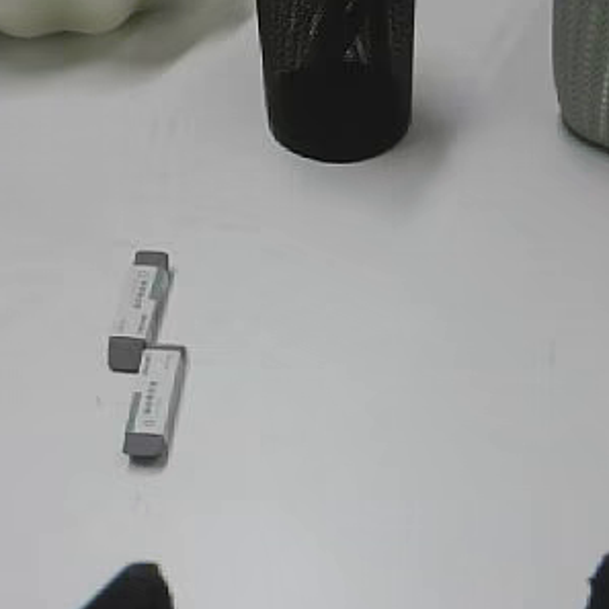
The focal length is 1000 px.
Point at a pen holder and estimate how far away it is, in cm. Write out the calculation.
Location: (335, 31)
Edges: (265, 68), (411, 68)
Size in pixels = 411 − 265 = 146 px
Physical size ≈ 7.1 cm
Distance from the camera = focal length × physical size ÷ size in pixels = 1000 × 7.1 ÷ 146 = 48.6 cm
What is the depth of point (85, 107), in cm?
52.8
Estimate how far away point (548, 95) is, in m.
0.54
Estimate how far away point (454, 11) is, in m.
0.59
